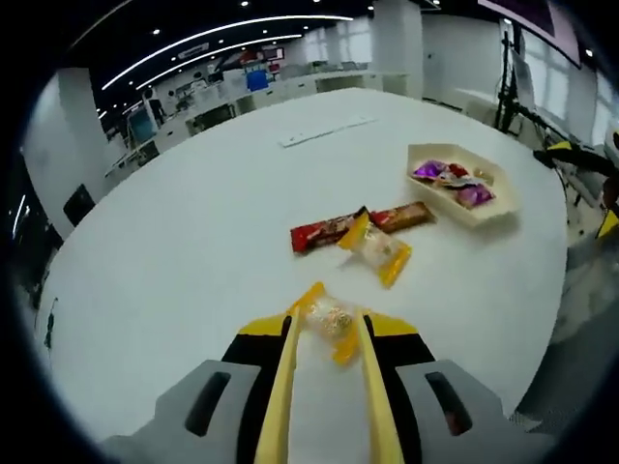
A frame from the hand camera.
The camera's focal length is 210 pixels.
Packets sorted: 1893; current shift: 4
Prompt: Estimate the camera's range to pixel (411, 169). No need to be exact.
Response: Approximately 290 millimetres.

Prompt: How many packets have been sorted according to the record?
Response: 1893 packets

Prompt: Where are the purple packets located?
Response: In the pale container

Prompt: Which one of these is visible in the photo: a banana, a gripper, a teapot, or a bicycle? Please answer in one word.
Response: Gripper

Prompt: What distance is there between the point seen at (193, 232) and the yellow-wrapped candy seen at (329, 319)? No need to be exact.
Response: Approximately 248 millimetres.

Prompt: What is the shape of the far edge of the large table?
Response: The far edge of the table is curved.

Prompt: Guess how far the point seen at (193, 232) is from the lens. No need to be exact.
Response: Approximately 270 millimetres.

Prompt: How far does the camera sit from the yellow-wrapped candy seen at (329, 319)? No need to be exact.
Response: Approximately 149 millimetres.

